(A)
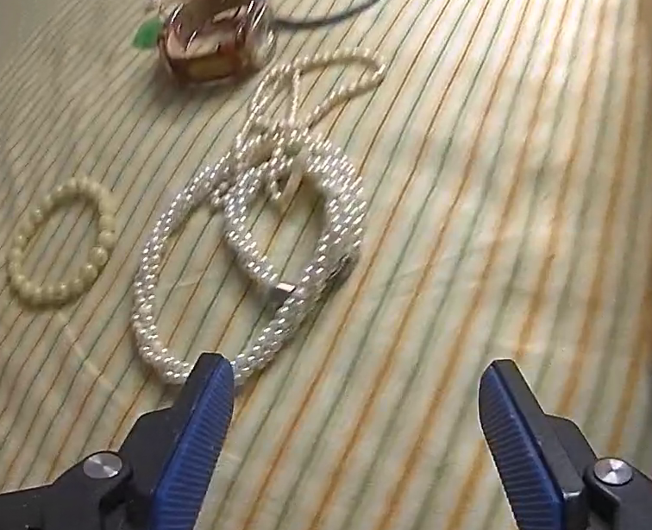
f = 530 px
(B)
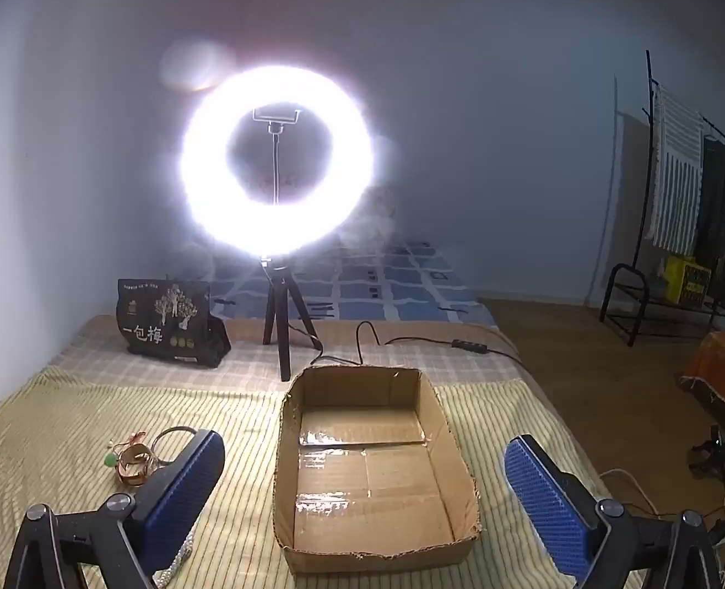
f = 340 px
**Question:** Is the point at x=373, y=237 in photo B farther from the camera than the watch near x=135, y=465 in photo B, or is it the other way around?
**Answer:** The point at x=373, y=237 in photo B

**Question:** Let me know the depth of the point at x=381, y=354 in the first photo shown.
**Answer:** 16.6 cm

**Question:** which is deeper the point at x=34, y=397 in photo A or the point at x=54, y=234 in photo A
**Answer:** The point at x=54, y=234 in photo A

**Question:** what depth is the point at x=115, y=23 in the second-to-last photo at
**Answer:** 27.6 cm

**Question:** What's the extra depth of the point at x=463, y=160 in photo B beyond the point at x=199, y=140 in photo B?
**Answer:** 123.3 cm

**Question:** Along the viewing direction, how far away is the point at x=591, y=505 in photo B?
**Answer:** 5.6 cm

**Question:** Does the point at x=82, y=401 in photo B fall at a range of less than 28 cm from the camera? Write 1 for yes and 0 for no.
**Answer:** 0

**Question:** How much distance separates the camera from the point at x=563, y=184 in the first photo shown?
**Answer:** 17.7 cm

